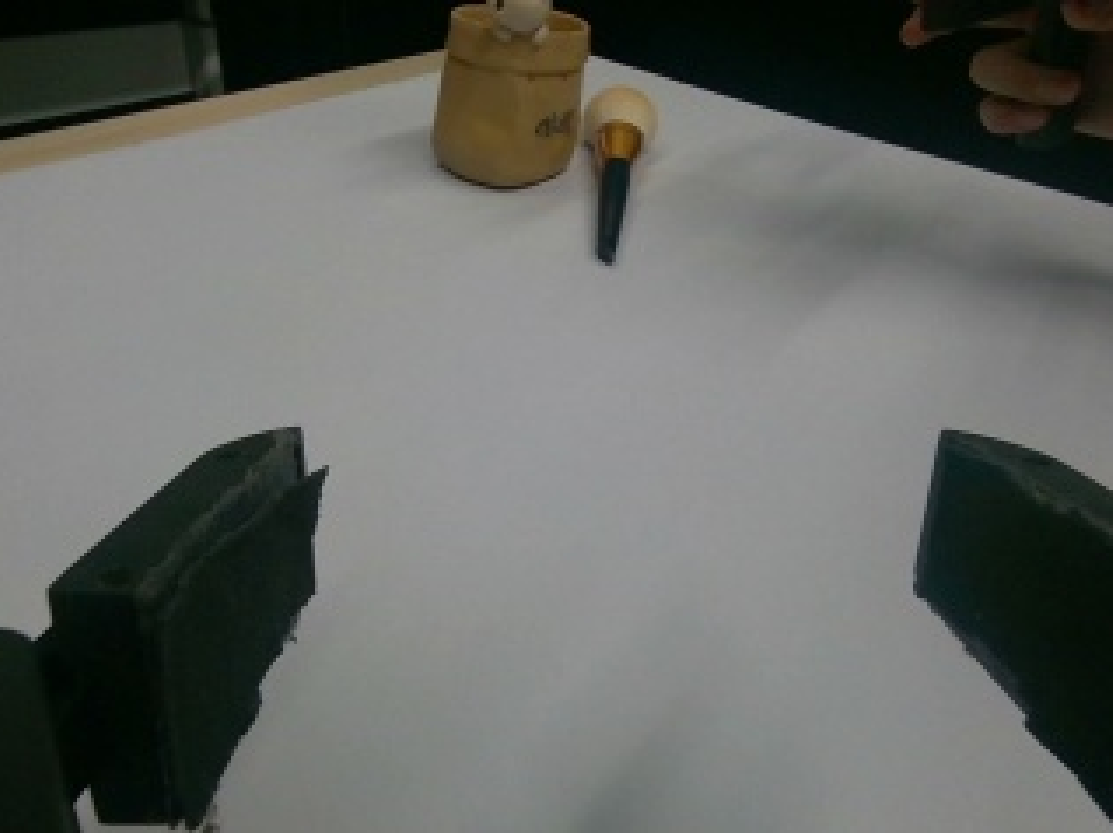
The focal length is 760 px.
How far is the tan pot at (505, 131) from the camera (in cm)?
40.2
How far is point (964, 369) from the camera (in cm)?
32.9
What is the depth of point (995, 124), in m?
0.369
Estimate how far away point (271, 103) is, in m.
0.461
